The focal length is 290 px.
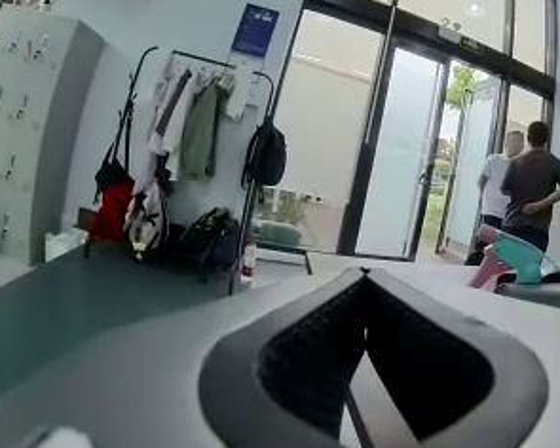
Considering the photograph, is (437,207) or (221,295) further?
(437,207)

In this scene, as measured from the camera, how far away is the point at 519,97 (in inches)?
96.54

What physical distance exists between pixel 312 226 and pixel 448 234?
6.126 ft

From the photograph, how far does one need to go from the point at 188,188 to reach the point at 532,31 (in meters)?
4.533

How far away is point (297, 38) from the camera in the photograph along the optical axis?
2.304 meters

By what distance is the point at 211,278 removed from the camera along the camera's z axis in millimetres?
2050

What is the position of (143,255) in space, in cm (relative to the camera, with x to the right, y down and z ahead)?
(-91.6, 23.6, 203.3)

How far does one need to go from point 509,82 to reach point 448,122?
98.8 centimetres

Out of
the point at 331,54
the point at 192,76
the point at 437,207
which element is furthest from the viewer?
the point at 437,207

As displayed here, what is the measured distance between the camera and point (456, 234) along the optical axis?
318.1cm

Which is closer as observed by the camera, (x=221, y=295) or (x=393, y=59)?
(x=221, y=295)

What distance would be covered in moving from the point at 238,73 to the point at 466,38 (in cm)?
244.4

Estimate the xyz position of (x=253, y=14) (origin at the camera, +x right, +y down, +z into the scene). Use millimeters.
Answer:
(-314, -1640, 1969)

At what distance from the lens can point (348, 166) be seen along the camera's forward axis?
261.1cm

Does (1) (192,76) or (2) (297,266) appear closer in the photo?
(1) (192,76)

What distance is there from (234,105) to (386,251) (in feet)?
6.594

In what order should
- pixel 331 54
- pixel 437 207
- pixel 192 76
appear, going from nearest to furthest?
pixel 192 76 < pixel 331 54 < pixel 437 207

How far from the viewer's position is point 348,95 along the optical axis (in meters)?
2.449

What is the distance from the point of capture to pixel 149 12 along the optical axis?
197.2 cm

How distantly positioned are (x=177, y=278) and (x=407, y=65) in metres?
2.710

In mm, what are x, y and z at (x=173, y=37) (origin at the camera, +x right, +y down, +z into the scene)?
(-943, -1401, 2026)

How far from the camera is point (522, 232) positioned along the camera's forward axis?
1.607 metres

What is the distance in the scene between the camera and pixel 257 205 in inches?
106.83
